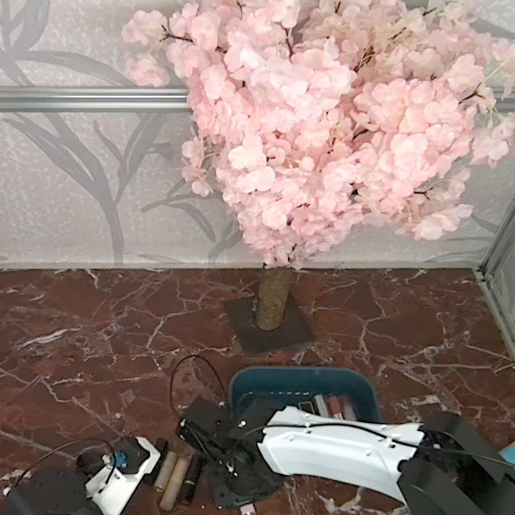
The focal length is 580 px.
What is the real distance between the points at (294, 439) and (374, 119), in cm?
39.1
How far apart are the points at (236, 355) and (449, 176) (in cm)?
49.5
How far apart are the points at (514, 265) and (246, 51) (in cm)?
90.6
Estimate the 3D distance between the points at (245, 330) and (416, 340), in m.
0.327
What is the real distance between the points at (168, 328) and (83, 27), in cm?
54.3
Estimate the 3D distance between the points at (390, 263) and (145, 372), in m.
0.599
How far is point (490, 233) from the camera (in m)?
1.207
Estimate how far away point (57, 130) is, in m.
1.029
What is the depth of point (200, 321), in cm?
114.7
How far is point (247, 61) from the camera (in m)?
0.562
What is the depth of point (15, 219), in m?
1.188
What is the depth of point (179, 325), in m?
1.143
